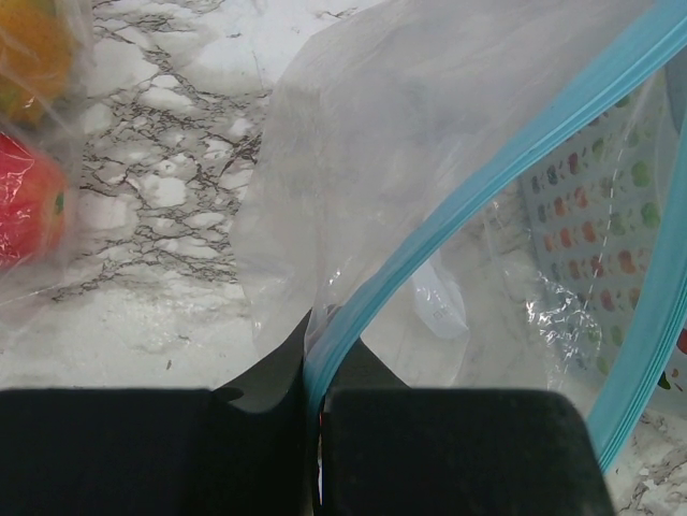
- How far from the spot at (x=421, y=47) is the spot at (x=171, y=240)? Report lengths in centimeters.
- About 23.8 cm, straight-line.
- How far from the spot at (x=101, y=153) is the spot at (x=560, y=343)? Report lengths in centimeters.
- About 35.9 cm, straight-line.
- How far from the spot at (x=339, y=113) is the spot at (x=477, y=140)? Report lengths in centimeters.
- About 10.6 cm, straight-line.
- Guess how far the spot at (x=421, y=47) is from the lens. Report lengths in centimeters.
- 32.7 cm from the camera.
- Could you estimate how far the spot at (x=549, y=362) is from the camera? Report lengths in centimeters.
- The depth is 31.9 cm.
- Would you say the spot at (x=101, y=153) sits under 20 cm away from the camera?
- no
